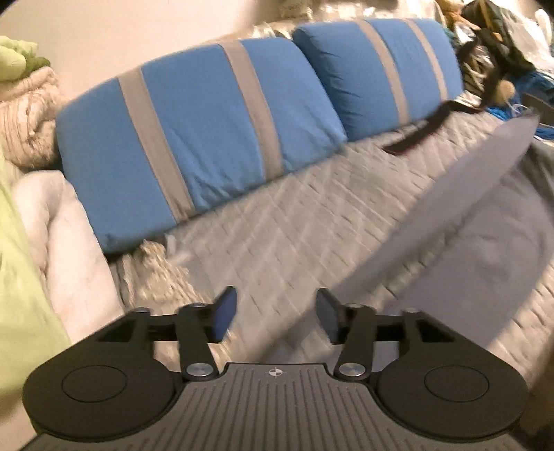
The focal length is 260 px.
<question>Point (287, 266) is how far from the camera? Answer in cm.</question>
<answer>39.7 cm</answer>
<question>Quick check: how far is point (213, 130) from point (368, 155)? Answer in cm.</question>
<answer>34.4 cm</answer>
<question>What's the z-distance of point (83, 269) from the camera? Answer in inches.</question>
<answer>12.2 in</answer>
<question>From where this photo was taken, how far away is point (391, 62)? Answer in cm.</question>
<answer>51.6 cm</answer>
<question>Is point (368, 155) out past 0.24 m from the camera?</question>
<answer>yes</answer>
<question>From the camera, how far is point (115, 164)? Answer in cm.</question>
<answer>37.4 cm</answer>
